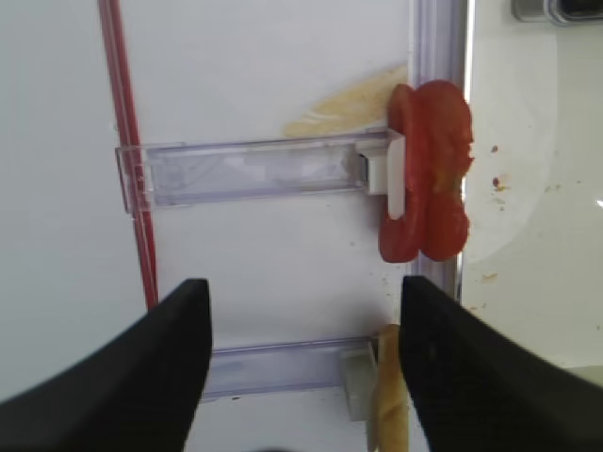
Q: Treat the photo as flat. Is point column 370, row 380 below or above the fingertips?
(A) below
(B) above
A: A
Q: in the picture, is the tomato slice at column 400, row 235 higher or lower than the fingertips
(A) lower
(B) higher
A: B
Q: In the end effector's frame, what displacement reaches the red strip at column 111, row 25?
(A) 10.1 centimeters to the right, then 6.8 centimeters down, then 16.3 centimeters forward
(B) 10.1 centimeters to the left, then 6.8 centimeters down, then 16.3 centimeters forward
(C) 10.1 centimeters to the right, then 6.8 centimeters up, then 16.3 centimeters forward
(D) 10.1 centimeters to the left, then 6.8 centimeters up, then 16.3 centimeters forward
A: D
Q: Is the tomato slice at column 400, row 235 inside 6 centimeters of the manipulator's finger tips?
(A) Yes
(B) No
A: B
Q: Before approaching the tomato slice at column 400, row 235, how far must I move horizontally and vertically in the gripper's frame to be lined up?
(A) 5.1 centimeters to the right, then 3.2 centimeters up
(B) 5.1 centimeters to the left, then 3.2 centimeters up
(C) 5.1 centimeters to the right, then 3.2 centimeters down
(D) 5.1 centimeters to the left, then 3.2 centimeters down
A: C
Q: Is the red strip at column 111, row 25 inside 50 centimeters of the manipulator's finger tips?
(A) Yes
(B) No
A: A
